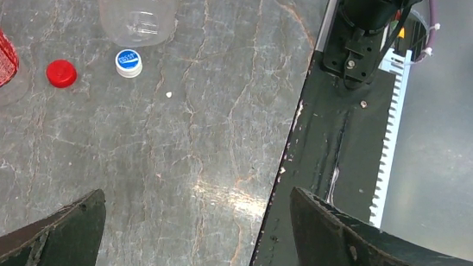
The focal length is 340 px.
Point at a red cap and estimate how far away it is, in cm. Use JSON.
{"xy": [61, 73], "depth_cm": 38.2}
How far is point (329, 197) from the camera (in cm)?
38.2
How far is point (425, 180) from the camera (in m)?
0.402
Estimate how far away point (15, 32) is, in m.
0.402
